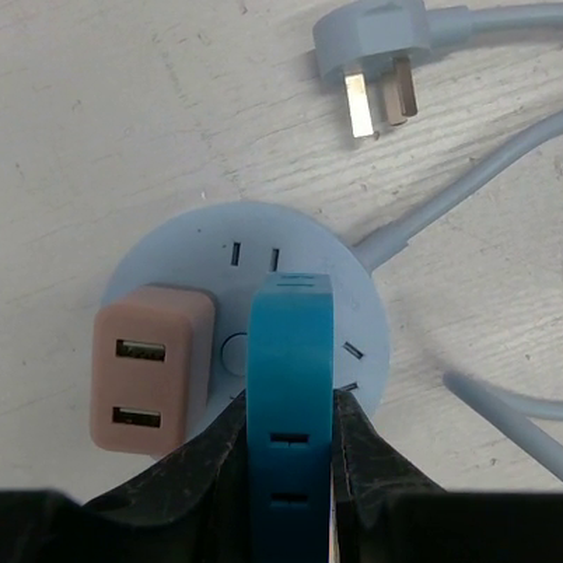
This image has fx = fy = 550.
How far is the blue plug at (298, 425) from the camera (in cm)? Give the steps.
True span: about 1.6 cm
Endpoints: (247, 425), (333, 426)
Span in pixels = sqrt((333 - 247)^2 + (426 - 425)^2) = 86 px
Distance from the camera = focal length * true span / span in pixels = 550 * 1.6 / 86 = 10.2 cm
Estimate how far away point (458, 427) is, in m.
0.225
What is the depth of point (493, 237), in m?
0.209
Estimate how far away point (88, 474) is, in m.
0.224
